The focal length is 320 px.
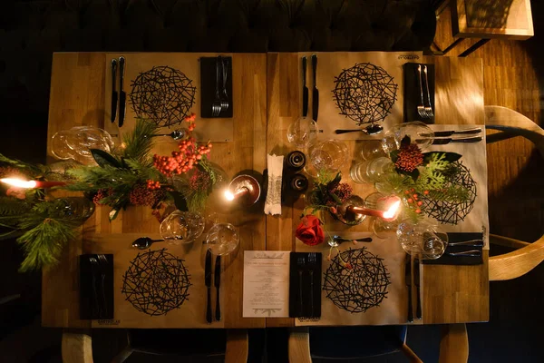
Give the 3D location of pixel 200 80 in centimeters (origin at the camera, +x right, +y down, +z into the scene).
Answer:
(-33, -47, 149)

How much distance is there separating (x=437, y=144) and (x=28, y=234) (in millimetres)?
1732

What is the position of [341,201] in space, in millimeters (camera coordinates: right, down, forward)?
(264, 78, 1231)

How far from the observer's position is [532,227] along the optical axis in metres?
2.54

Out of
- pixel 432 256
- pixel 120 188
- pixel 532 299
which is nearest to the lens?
pixel 120 188

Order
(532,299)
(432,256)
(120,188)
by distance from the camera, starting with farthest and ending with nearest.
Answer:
(532,299) > (432,256) > (120,188)

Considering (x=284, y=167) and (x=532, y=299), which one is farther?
(x=532, y=299)

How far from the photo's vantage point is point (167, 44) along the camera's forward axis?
1806 mm

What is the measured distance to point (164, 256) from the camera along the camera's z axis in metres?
1.45

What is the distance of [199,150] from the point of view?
110 cm

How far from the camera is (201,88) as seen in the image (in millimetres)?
1483

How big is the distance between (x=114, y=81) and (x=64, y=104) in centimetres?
25

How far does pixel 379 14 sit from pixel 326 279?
4.75 ft

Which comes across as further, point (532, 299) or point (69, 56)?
point (532, 299)

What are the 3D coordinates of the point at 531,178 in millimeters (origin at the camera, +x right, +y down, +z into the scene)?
(2044, -25, 2543)

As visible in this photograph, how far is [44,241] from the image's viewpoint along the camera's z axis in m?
1.24

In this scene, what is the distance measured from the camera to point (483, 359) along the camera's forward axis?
8.03 feet

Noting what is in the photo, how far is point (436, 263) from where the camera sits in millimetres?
1496

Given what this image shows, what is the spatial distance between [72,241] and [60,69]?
0.79 metres

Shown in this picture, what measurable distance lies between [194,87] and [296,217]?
2.48 ft

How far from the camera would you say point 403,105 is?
4.97 ft

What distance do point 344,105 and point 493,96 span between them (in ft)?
5.67
